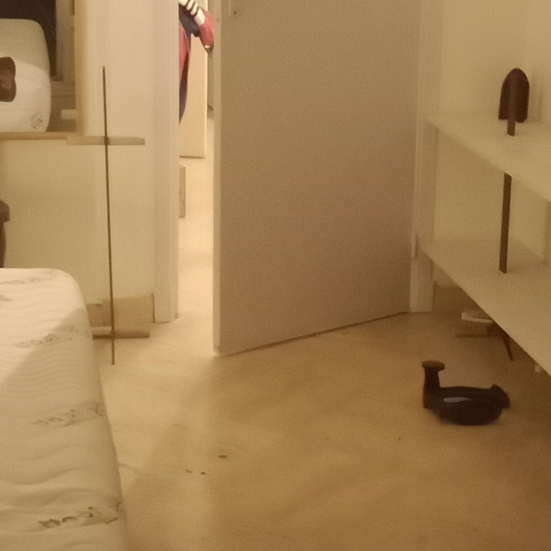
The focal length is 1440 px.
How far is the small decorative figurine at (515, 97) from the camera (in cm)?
364.2
